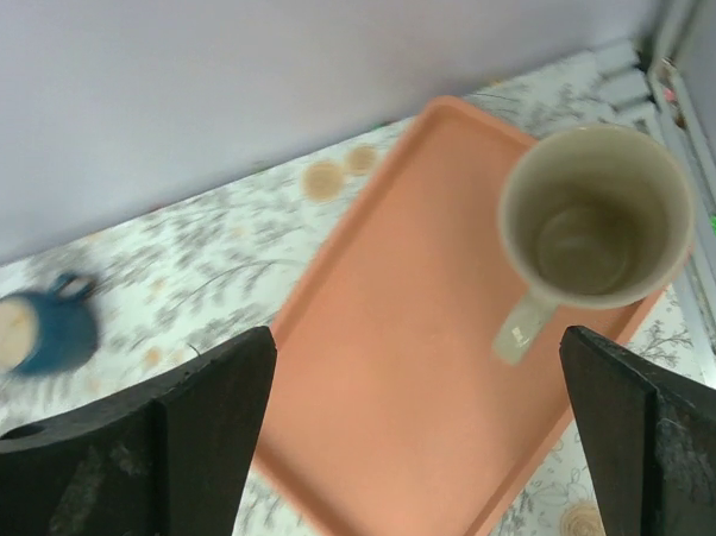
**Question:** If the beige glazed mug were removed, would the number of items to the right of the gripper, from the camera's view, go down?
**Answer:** yes

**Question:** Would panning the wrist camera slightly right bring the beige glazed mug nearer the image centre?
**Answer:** yes

